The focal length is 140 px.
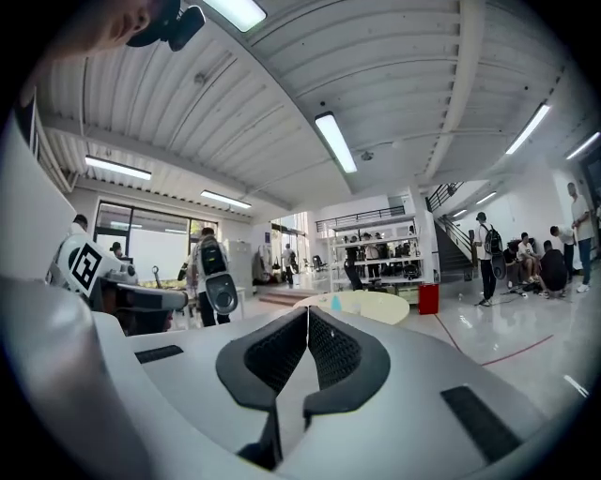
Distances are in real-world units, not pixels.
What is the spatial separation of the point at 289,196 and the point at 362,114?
2679 millimetres

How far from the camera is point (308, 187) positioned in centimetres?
330.0

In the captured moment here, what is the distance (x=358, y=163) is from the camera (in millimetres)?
2452

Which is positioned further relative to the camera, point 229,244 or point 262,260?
point 262,260

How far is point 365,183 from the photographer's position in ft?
10.526

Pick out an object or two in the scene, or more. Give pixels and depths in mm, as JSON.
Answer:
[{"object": "table", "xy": [376, 306], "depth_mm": 1066}]

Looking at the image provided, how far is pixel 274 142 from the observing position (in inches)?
71.77

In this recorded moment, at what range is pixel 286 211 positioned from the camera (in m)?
4.445

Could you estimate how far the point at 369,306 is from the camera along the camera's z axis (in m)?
1.087

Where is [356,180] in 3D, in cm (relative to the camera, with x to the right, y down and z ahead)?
(117.3, -137.5, 309.1)

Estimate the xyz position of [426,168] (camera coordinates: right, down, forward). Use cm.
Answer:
(266.8, -156.9, 238.0)

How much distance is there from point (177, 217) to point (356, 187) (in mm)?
5112

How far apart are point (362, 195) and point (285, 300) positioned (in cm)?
346.5

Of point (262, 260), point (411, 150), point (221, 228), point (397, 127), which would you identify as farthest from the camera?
point (262, 260)

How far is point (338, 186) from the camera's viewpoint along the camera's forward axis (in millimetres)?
3306

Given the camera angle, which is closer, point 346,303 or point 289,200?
point 346,303

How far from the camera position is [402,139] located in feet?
5.657

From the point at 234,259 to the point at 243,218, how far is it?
1647mm
